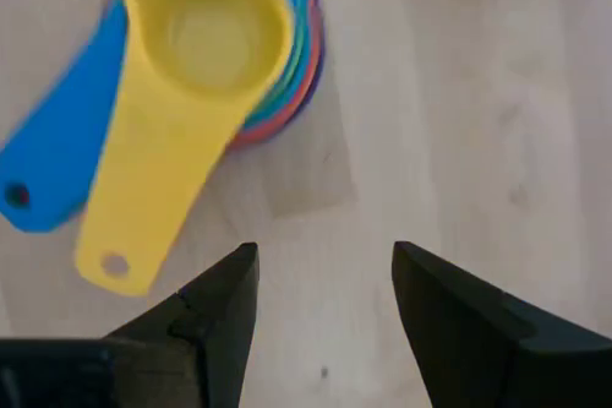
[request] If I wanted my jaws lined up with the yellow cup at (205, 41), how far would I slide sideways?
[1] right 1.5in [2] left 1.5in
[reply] [2] left 1.5in
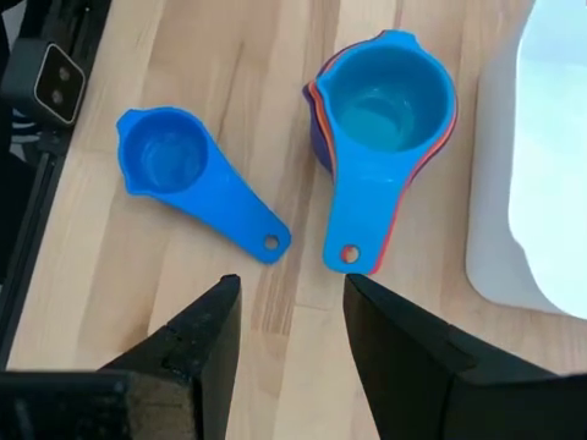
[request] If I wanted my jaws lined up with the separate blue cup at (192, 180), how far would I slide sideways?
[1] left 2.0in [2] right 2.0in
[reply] [1] left 2.0in
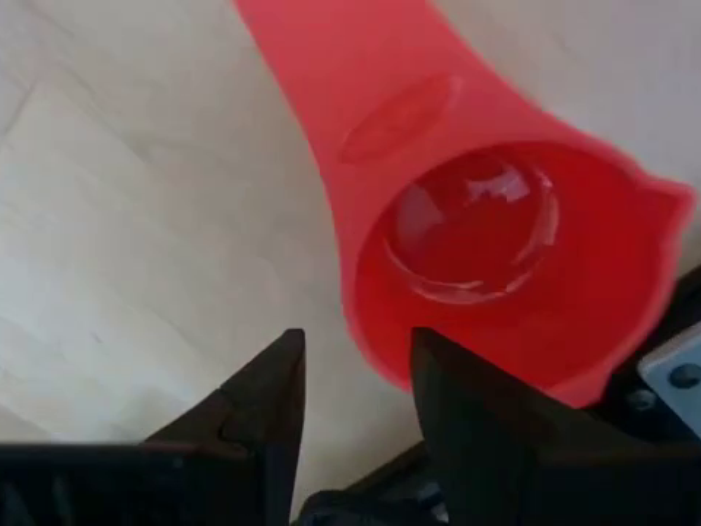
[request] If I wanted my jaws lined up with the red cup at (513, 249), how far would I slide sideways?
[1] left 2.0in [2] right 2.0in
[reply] [2] right 2.0in
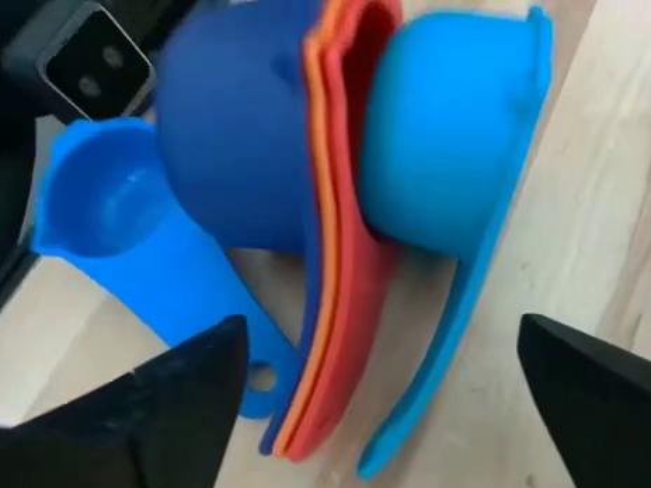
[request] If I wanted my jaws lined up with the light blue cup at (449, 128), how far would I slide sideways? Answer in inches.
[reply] Right 0.6in.
